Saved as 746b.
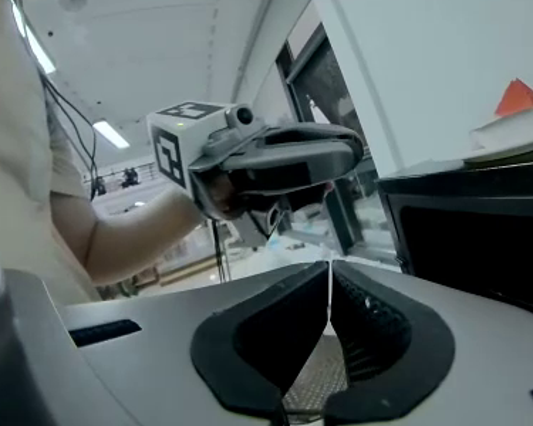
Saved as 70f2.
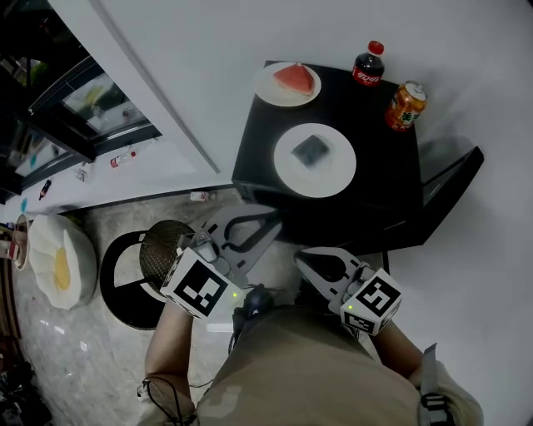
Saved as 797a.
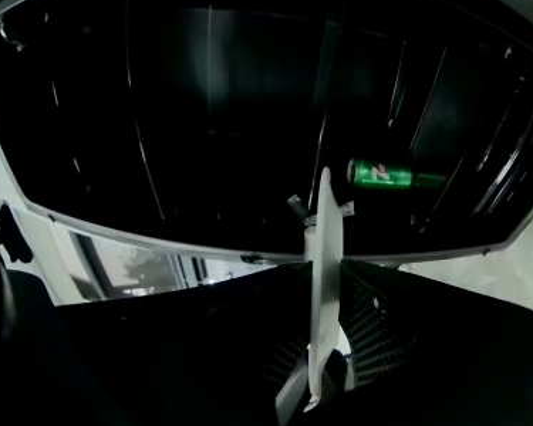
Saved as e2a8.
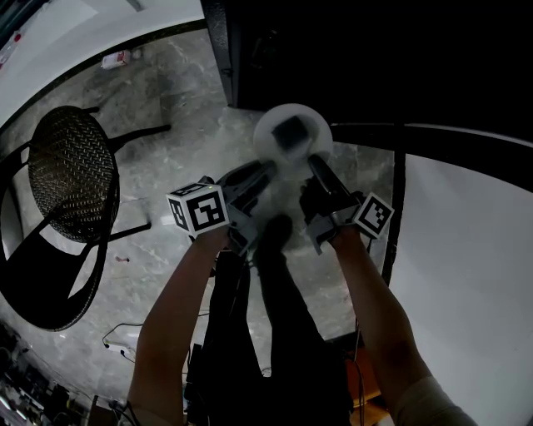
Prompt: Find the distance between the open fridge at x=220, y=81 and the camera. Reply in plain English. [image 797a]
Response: Estimated at 37.4 cm.

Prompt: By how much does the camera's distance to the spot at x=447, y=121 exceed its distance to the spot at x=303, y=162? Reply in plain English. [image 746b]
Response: The spot at x=447, y=121 is farther by 18.2 cm.

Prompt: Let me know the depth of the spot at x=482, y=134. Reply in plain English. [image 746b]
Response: It's roughly 10.4 cm from the lens.

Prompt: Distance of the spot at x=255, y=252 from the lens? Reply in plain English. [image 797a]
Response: Depth: 30.5 cm.

